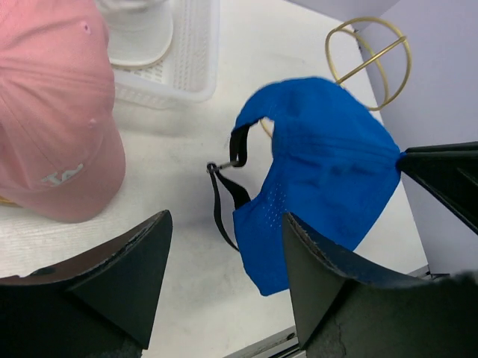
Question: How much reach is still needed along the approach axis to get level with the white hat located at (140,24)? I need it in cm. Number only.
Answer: 32.7

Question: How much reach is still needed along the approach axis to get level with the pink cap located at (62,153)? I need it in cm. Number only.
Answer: 6.3

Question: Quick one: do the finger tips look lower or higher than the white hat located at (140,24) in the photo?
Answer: lower

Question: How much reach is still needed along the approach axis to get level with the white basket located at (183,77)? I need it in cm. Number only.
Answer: 31.9

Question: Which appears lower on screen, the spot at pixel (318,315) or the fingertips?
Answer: the spot at pixel (318,315)

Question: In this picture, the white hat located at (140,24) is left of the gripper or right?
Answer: left

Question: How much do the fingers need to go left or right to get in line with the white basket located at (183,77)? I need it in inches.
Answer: left by 3.2

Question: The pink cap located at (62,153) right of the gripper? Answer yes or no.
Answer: no

